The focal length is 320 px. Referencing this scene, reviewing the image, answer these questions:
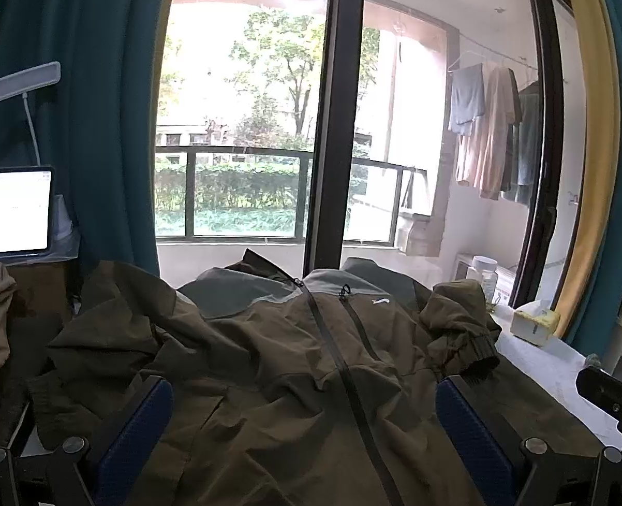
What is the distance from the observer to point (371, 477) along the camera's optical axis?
23.3 centimetres

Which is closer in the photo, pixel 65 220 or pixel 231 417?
pixel 231 417

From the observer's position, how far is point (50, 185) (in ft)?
1.311

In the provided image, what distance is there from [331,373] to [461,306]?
0.193 metres

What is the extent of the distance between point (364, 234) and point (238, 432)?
6.873ft

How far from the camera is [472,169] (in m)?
1.485

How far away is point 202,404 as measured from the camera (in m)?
0.304

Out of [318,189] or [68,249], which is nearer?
[68,249]

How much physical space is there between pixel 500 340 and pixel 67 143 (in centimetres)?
87.5

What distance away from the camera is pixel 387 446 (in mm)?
270

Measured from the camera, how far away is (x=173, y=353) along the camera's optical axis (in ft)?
1.114

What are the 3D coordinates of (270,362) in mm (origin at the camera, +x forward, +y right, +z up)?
(352, -46, -126)

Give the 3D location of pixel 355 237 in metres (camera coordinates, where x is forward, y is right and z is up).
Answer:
(2.261, 0.314, 0.113)

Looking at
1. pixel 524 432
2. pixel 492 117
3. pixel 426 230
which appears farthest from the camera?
pixel 426 230

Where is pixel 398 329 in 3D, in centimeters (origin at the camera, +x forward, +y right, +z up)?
(45.9, 13.2, -11.3)

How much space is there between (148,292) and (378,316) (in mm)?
346

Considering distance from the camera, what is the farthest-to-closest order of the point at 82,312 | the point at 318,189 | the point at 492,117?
the point at 492,117 > the point at 318,189 > the point at 82,312

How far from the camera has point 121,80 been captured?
0.392 meters

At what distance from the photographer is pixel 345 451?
10.52 inches

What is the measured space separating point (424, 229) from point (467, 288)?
1.861 meters

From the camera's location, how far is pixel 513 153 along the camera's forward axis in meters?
1.398

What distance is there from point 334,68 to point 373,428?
663 mm

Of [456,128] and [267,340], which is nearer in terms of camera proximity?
[267,340]
